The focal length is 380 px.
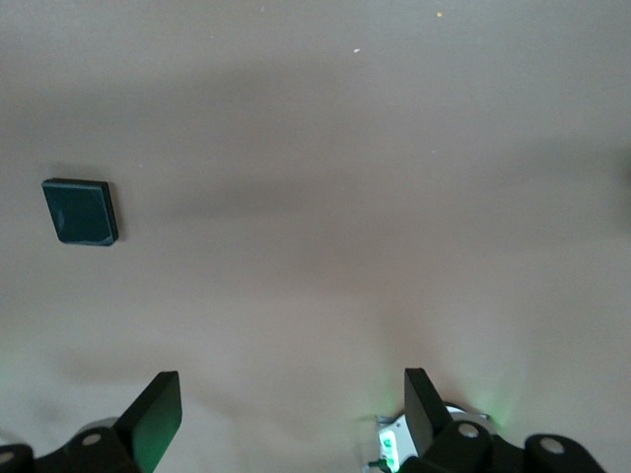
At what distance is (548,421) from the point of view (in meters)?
0.647

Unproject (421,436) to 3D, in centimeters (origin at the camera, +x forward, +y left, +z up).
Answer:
(12.6, -3.5, -6.6)

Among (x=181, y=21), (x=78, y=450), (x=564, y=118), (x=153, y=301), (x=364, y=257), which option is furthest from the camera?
(x=153, y=301)

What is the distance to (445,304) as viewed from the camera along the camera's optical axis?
1.746 ft

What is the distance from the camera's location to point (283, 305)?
545 millimetres

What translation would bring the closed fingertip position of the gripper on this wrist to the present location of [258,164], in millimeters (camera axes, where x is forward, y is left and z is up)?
(279, 58, 146)

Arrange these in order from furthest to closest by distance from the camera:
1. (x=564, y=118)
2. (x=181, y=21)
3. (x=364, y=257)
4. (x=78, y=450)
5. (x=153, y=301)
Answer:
(x=153, y=301)
(x=364, y=257)
(x=564, y=118)
(x=181, y=21)
(x=78, y=450)

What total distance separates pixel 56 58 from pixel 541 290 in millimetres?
643

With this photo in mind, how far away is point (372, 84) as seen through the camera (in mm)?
396

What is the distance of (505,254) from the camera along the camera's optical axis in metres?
0.489

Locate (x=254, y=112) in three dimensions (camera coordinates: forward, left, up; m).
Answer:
(0.414, 0.068, 0.136)

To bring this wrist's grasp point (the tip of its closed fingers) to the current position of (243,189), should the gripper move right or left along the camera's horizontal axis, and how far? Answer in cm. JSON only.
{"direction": "left", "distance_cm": 7.9}

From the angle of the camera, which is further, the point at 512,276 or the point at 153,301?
the point at 153,301

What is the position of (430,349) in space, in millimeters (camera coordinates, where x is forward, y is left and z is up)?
(576, -170, -169)

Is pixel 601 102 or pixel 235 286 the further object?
pixel 235 286

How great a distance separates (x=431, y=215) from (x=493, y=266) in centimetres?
11.7

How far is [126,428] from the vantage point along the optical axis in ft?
0.372

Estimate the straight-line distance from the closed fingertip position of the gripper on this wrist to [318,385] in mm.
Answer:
496

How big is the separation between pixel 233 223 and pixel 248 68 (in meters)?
0.184

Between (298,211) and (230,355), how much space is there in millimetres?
276

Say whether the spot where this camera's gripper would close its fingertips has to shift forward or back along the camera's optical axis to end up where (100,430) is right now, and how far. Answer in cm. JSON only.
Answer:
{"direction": "back", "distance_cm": 5.5}

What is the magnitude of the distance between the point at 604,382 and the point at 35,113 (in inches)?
34.27

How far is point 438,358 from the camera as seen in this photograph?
58.4cm

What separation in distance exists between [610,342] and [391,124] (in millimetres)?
469

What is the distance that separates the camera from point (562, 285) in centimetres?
51.0

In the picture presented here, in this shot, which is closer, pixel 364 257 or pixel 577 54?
pixel 577 54

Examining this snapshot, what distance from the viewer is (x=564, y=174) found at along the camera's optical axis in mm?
435
